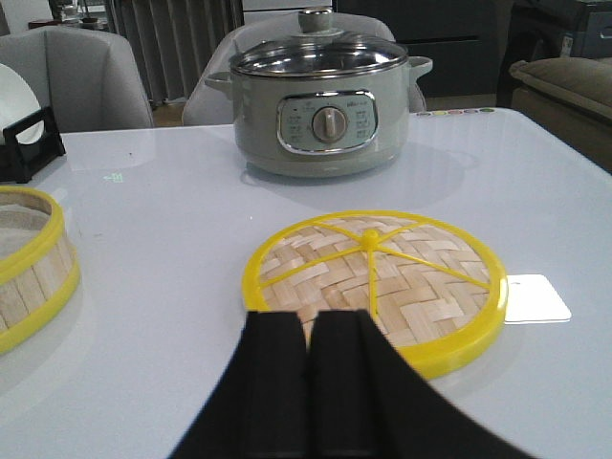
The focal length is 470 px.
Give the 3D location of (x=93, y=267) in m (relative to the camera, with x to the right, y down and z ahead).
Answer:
(-0.208, 0.048, 0.471)

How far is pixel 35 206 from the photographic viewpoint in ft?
1.58

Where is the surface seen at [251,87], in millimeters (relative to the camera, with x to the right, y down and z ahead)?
(-62, -159, 571)

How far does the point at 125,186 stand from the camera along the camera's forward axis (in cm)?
64.4

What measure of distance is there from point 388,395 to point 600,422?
0.28 meters

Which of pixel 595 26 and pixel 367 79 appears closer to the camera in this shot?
pixel 367 79

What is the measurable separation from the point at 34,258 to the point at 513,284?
15.72 inches

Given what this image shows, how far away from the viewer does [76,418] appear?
0.31 metres

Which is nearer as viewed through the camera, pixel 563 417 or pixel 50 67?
pixel 563 417

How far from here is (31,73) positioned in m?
0.99

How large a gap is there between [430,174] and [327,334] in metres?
0.56

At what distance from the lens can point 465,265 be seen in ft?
1.28

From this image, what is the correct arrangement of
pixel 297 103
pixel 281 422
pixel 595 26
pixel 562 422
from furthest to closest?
pixel 595 26 > pixel 297 103 > pixel 562 422 > pixel 281 422

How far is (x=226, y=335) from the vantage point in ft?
1.22

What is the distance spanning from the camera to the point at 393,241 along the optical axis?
0.41 m

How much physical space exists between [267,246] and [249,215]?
0.11 meters

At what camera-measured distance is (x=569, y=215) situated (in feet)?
1.67

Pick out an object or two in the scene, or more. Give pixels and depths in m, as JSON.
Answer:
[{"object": "woven lid", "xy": [421, 277], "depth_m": 0.367}]
